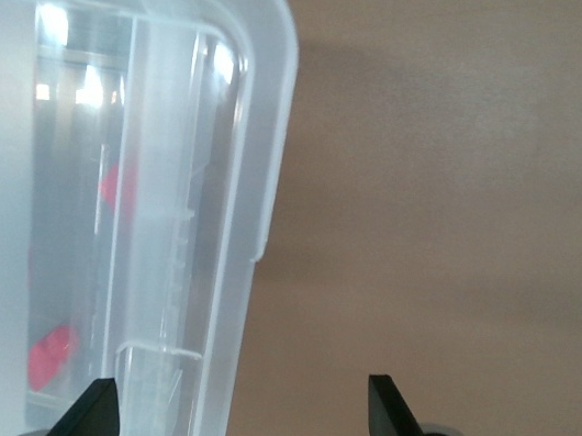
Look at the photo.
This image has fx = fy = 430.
The box at (104,105) is on the left or the right of the end effector? Tell me briefly.
Going by the photo, left.
Along the tool's pointing axis, how far past the tip is the box at (104,105)? Measure in cm. Answer in a sentence.
I'd say 17.9 centimetres.
How much should the hand move up or down, in its own frame, to line up with the box at (104,105)? Measure in cm. Answer in a sentence.
The box at (104,105) is 13.5 centimetres up.
